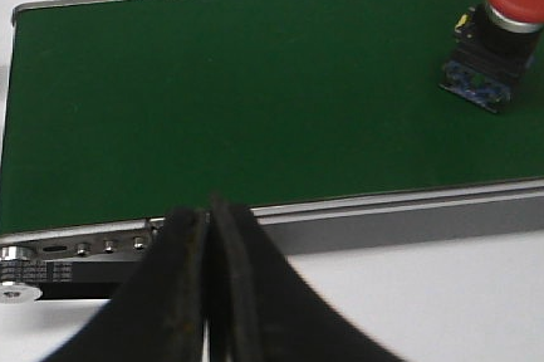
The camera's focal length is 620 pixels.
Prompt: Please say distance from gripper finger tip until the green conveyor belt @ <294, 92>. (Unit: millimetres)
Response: 238 mm

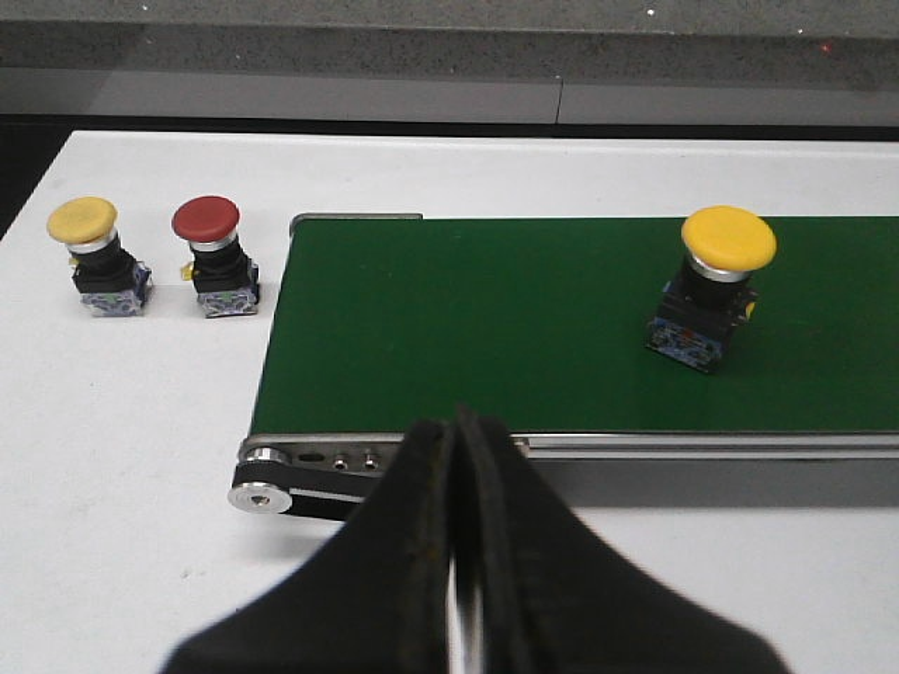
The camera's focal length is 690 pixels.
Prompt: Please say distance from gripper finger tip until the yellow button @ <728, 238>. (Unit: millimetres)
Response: 237 mm

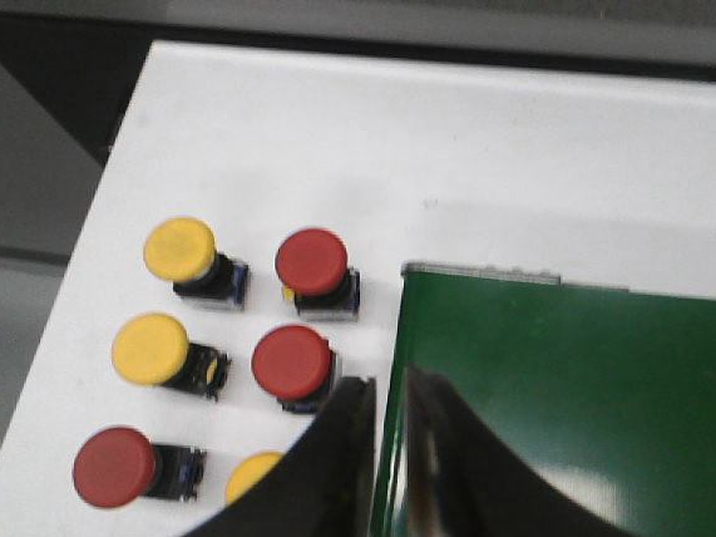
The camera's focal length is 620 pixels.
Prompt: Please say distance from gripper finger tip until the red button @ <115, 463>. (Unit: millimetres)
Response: 223 mm

